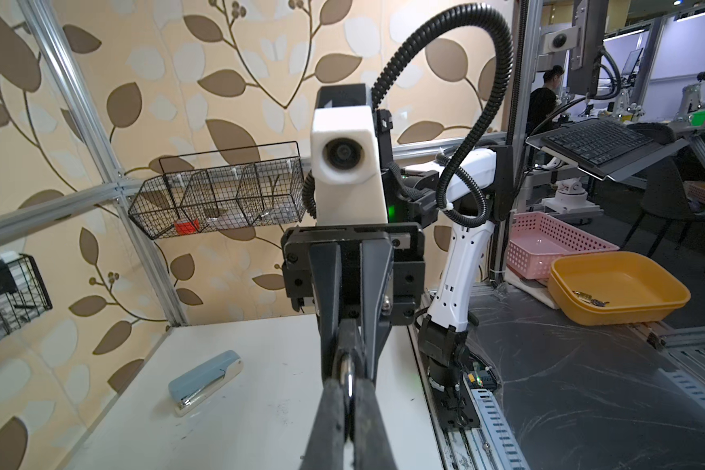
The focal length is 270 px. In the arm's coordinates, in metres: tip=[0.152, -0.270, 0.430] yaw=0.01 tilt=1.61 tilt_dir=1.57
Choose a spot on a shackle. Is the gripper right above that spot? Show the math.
Shackle: pixel (346, 369)
Going straight down, the gripper lands: below the image
Offset right in the image ≈ 0.000 m
Offset up in the image ≈ 0.010 m
Image right, in the arm's axes = (cos(yaw), sin(yaw)) = (cos(0.01), sin(0.01)) = (1.000, 0.010)
Image up, in the arm's axes = (-sin(yaw), cos(yaw)) = (-0.010, 1.000)
Move = offset right × image right + offset up × image up = 0.000 × (1.000, 0.010) + 0.010 × (-0.010, 1.000) = (0.000, 0.010) m
Goal = tip + move = (0.152, -0.270) + (0.000, 0.010) = (0.152, -0.260) m
Distance to move = √(0.000² + 0.010²) = 0.010 m
Lined up (within 0.02 m)? 0.010 < 0.02, so yes
